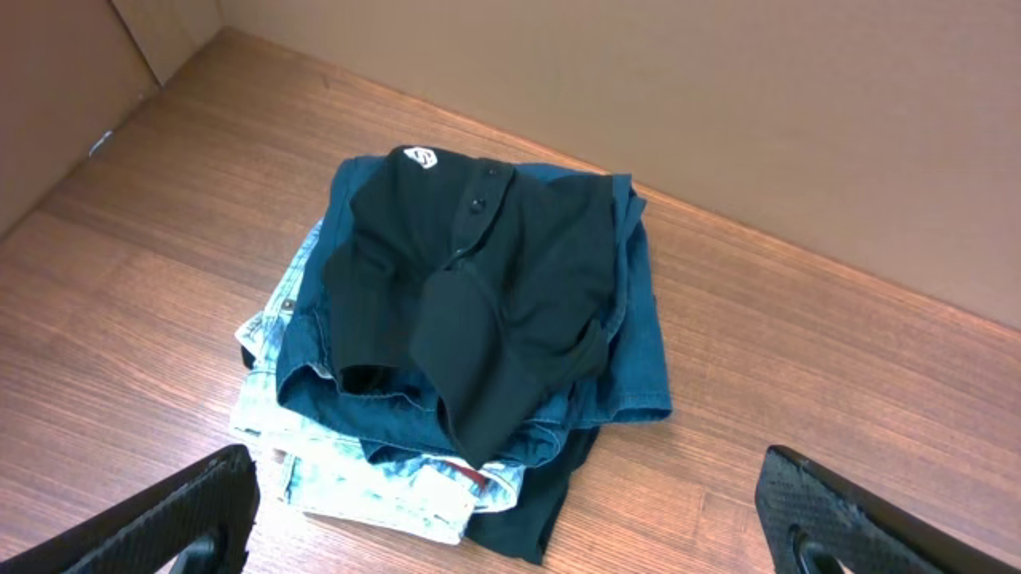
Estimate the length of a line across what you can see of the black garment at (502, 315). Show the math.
Actual size: about 17.8 cm
Endpoints: (328, 287), (602, 331)
Size in the image = sqrt((602 - 328)^2 + (331 - 287)^2) = 278 px
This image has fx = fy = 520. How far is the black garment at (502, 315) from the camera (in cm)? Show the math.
Distance from the camera = focal length * actual size / size in the image = 520 * 17.8 / 278 = 33.3 cm
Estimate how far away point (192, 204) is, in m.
0.479
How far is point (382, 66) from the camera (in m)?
0.554
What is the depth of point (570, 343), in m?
0.323
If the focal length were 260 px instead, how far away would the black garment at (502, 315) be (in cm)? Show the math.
Distance from the camera = focal length * actual size / size in the image = 260 * 17.8 / 278 = 16.6 cm
